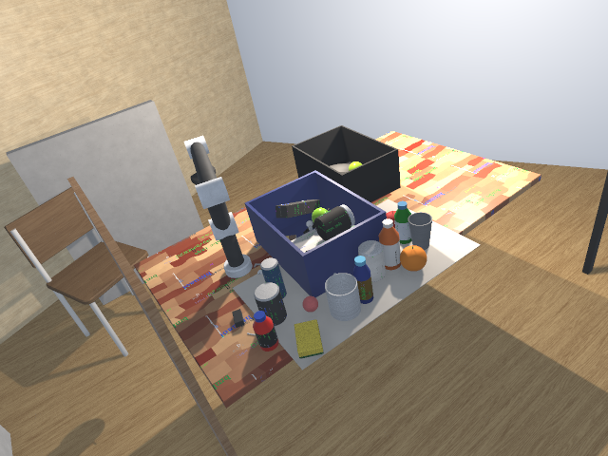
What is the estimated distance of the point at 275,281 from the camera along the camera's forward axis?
4.123ft

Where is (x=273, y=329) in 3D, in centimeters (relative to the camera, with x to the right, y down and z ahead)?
(-8.2, 26.9, 113.0)

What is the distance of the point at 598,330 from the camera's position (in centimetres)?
202.0

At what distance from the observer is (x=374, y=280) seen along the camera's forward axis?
4.217ft

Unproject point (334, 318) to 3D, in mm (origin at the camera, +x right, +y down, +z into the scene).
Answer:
(88, 257, 1204)

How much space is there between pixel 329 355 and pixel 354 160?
100.7 centimetres

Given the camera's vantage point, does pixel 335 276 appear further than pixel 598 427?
No

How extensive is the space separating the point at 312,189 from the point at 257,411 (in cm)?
111.6

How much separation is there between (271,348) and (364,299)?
29.6 cm

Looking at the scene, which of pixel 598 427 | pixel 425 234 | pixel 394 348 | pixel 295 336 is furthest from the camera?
pixel 394 348

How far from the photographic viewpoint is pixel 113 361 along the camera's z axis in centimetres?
242.8

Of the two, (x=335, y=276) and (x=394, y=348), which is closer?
(x=335, y=276)

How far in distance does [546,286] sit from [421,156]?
109.2cm

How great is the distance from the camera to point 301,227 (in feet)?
5.235

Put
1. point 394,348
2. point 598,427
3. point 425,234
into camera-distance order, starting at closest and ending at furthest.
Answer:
point 425,234 → point 598,427 → point 394,348

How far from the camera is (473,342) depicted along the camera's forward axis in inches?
82.34

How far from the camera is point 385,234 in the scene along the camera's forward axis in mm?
1259

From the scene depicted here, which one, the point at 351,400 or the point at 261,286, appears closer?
the point at 261,286

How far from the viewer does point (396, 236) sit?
4.140ft

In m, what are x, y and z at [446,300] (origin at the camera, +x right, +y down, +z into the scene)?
(0.788, 0.400, 2.338)

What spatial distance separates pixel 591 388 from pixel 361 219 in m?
1.305

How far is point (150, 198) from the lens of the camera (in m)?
2.755

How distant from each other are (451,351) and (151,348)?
1652 mm
